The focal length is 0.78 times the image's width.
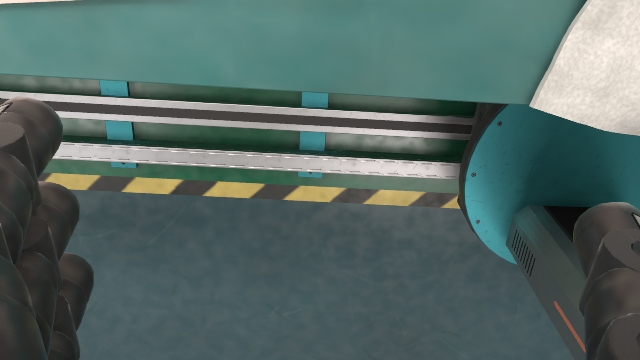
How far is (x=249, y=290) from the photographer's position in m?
1.36

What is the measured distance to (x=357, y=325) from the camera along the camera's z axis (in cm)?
141.9

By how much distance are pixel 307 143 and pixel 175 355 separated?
78.2 centimetres

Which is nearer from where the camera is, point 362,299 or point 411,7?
point 411,7

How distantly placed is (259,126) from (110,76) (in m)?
0.79

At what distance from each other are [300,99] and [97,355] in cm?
98.2

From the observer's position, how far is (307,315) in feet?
4.59

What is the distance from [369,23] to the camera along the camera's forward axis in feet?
1.02

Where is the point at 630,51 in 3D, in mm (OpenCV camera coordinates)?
(197, -81, 316)

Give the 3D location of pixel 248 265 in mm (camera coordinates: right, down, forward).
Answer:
(-188, 225, 1317)

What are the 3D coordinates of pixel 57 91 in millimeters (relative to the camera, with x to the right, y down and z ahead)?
(-575, -194, 1094)

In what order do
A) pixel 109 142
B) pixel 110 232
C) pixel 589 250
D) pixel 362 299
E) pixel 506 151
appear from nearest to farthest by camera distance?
pixel 589 250 < pixel 506 151 < pixel 109 142 < pixel 110 232 < pixel 362 299

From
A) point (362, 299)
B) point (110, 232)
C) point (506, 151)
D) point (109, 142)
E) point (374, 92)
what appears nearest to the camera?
point (374, 92)

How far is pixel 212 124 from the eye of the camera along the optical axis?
110.7 centimetres

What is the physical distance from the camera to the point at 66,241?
0.12 m

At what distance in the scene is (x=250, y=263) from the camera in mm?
1314

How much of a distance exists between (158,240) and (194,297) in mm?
200

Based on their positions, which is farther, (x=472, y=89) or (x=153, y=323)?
(x=153, y=323)

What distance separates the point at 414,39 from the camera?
0.32 m

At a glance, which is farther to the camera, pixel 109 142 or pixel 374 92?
pixel 109 142

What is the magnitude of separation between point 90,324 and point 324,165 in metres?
0.83

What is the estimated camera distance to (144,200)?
1223 mm

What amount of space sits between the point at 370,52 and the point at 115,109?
0.91 metres
